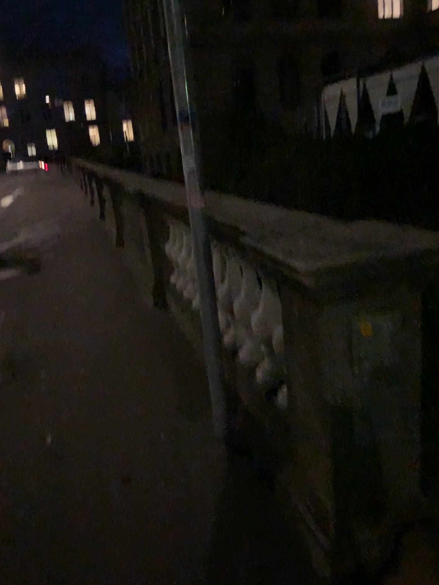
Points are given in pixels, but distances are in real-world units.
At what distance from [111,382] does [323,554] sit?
176 centimetres

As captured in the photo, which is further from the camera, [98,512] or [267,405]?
[267,405]

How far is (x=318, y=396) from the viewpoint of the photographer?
161 cm

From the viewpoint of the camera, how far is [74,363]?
3.35 meters

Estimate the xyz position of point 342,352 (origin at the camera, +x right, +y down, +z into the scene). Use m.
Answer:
(0.37, 0.18, 1.49)

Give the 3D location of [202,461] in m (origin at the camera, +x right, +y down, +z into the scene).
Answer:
(-0.08, 0.75, 2.21)

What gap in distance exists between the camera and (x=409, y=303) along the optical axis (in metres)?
1.54

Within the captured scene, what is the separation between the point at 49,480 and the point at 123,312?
2.16 m

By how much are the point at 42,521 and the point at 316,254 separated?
1545 mm

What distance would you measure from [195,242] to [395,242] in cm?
88

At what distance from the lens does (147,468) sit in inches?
87.1

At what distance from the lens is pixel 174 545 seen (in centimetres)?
178

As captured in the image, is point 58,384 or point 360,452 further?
point 58,384

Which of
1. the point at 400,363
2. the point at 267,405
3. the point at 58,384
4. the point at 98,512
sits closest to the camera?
the point at 400,363

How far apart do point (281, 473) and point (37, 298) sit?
376cm

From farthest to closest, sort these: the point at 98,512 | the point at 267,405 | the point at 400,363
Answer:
the point at 267,405, the point at 98,512, the point at 400,363

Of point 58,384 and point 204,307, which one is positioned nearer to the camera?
point 204,307

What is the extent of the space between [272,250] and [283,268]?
0.64 feet

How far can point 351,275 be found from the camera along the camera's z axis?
1420 mm

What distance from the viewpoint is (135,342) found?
359 centimetres

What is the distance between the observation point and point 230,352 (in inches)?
112

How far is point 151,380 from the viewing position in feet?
9.86

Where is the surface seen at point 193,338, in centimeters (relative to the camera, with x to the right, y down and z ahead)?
(-19, 33, 361)
